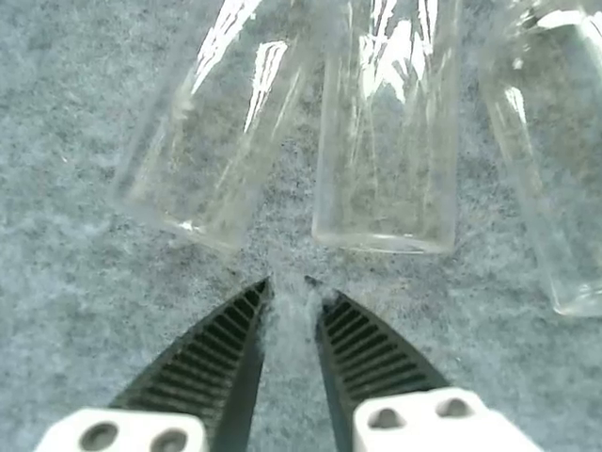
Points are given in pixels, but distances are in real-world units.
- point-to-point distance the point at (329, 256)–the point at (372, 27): 84 millimetres.
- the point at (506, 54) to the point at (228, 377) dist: 142 millimetres.
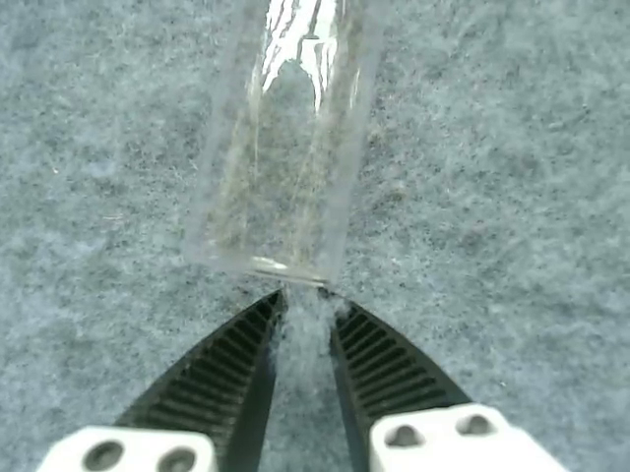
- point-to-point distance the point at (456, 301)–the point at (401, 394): 51 millimetres.
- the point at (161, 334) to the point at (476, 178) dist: 106 millimetres.
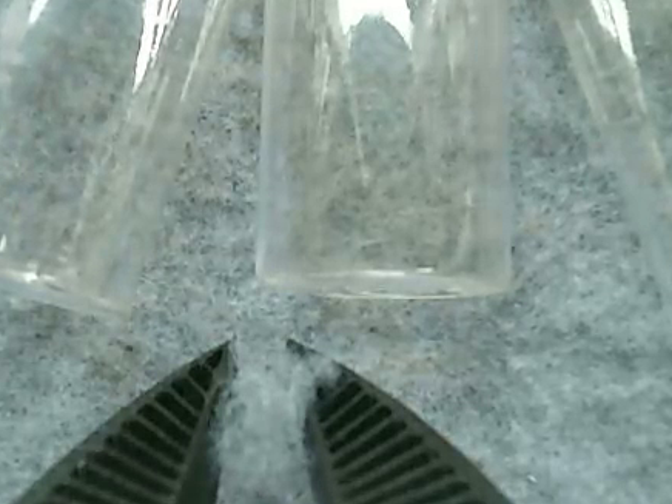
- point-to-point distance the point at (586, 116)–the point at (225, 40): 72 millimetres.
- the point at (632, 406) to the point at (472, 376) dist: 30 millimetres.
